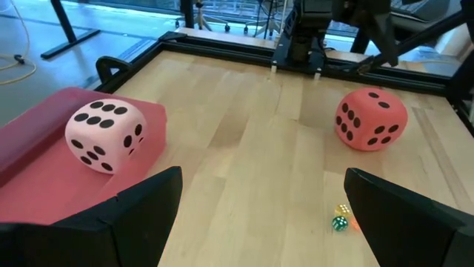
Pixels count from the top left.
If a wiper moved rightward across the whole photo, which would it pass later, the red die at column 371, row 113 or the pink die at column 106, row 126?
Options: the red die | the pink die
the red die
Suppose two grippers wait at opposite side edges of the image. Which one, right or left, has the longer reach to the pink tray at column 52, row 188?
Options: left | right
right
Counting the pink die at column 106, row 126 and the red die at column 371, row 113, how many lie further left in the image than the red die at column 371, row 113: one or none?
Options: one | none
one
